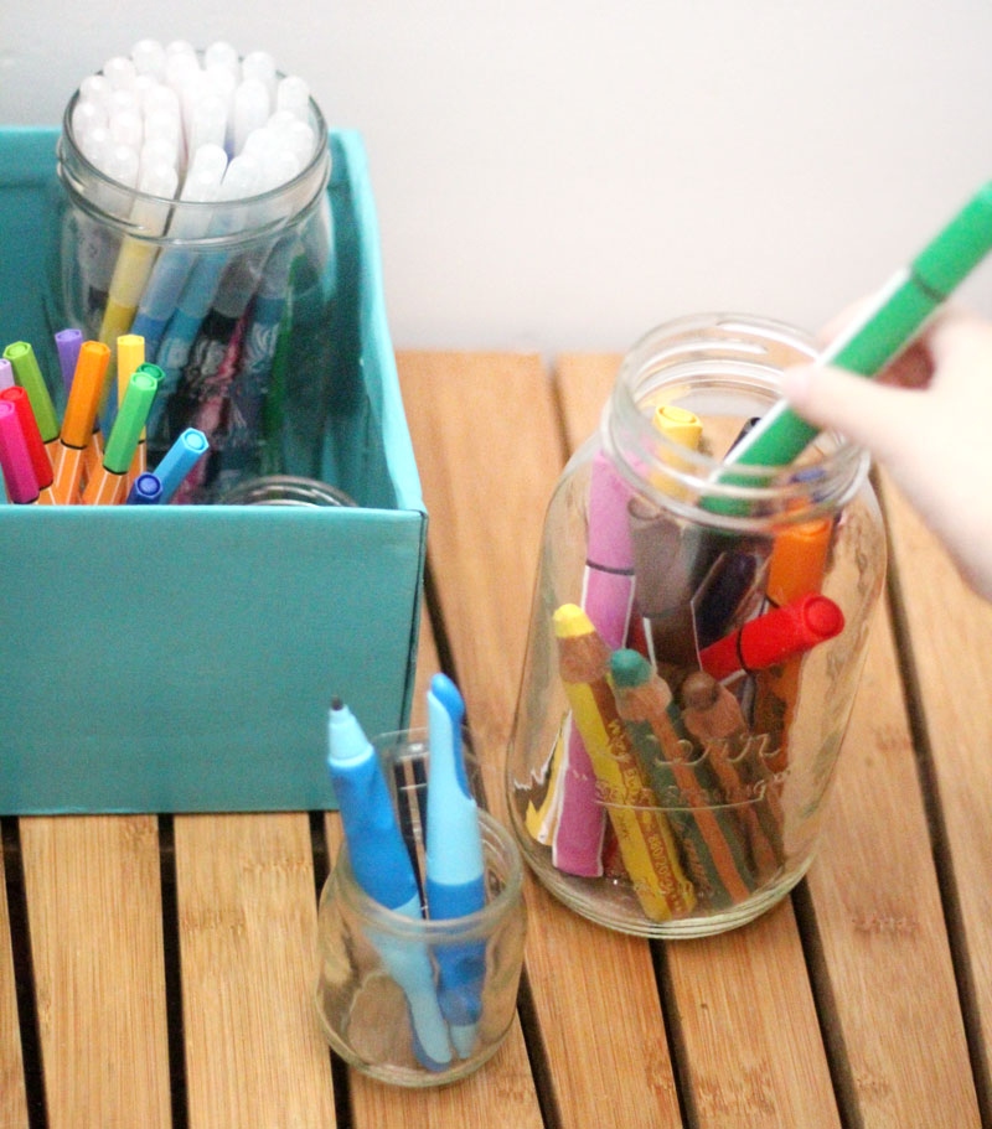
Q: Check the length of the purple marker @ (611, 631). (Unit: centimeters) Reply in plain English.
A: The span of the purple marker @ (611, 631) along its longest direction is 13.3 centimetres.
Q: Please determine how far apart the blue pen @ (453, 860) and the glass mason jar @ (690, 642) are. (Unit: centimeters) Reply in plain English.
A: Between the blue pen @ (453, 860) and the glass mason jar @ (690, 642), the distance is 10.2 centimetres.
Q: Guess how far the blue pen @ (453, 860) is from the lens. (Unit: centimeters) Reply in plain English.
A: From where the picture was taken, the blue pen @ (453, 860) is about 65.9 centimetres away.
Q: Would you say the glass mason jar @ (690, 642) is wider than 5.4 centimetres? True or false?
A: True.
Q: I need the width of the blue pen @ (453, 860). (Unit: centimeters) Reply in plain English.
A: The blue pen @ (453, 860) has a width of 1.6 centimetres.
